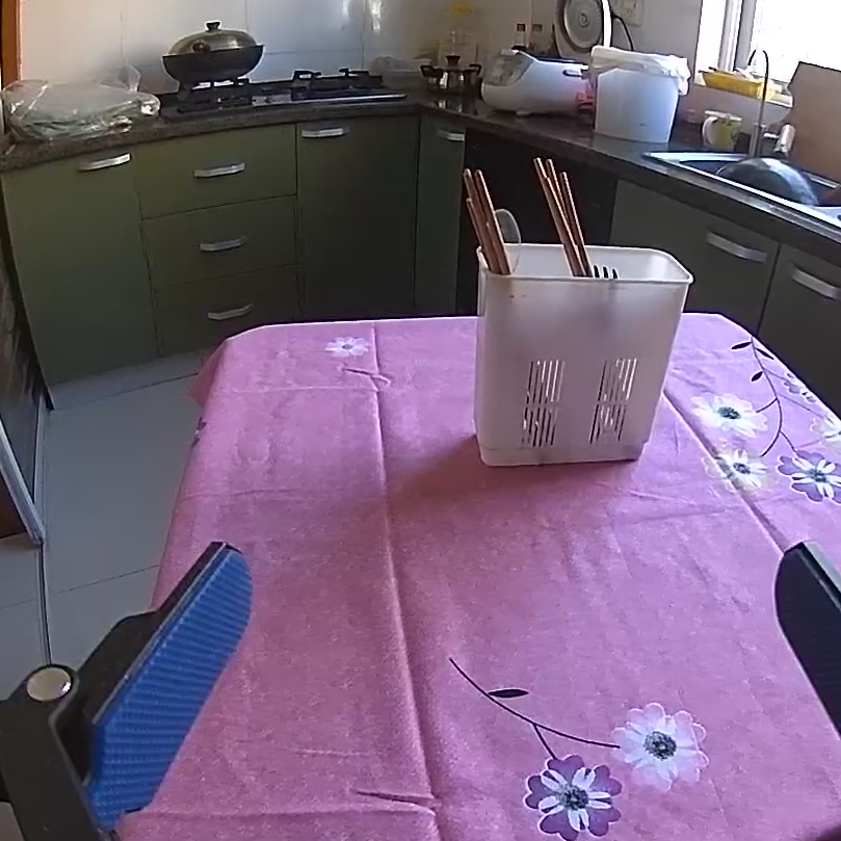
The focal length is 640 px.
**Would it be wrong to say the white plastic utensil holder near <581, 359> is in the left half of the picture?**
yes

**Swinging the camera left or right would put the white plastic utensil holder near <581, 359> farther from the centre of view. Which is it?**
left

